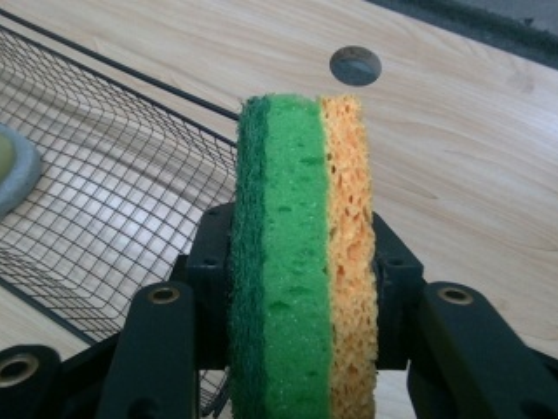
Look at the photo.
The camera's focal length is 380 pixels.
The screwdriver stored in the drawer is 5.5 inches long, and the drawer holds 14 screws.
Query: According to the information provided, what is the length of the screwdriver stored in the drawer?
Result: 5.5 inches
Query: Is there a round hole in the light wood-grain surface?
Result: Yes, there is.
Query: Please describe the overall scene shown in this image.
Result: A black gripper holds a sponge with dark green, bright green and orange layers above a light wood-grain surface. A dark wire mesh basket lies to the left, with a rounded grey and green object partly visible at the left edge. A round hole is visible in the surface near the top of the image.
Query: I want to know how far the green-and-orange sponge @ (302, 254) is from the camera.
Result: Approximately 7.0 centimeters.
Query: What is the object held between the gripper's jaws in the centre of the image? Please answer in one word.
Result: Sponge
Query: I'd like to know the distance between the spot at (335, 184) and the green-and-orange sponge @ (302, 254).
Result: Approximately 1.5 centimeters.
